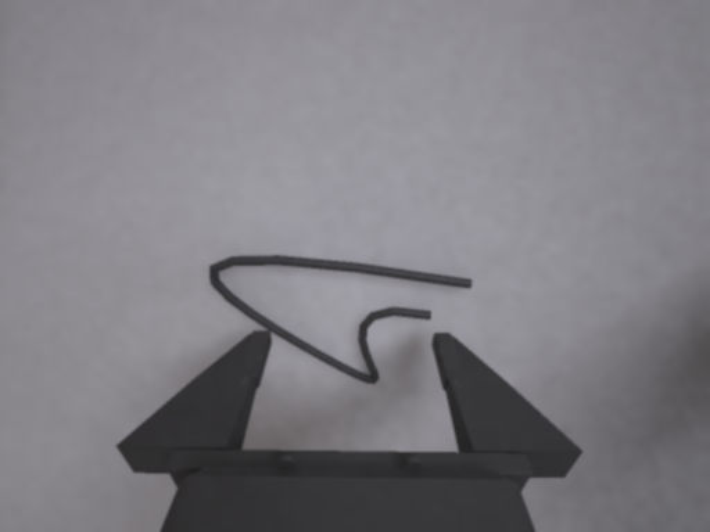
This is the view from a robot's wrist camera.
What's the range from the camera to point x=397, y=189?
12.6 cm

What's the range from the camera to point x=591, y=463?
21.8 cm

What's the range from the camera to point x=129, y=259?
14.3 cm

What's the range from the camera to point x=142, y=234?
13.7 cm

